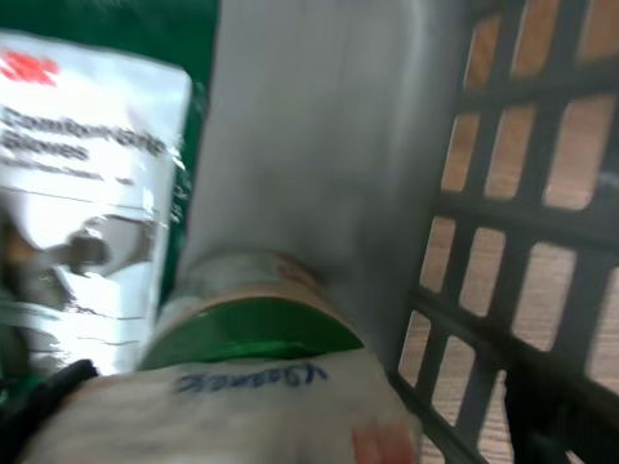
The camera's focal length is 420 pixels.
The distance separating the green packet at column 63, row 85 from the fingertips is 0.115 m.
